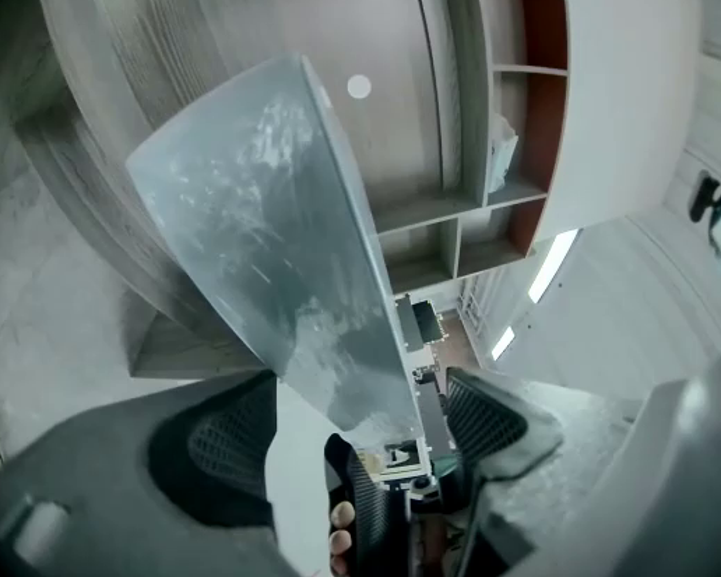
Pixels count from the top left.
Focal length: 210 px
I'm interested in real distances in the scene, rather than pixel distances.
Pixel column 477, row 173 and pixel column 495, row 116 sit about 5.6in from each other.
Pixel column 496, row 292 and pixel column 503, row 173 sit about 158.2in from each other.
Pixel column 545, row 158 and pixel column 419, row 383 sit about 99.7in from each other.
Measured from the camera, the farther of pixel column 496, row 292 and pixel column 545, row 158 is pixel column 496, row 292.
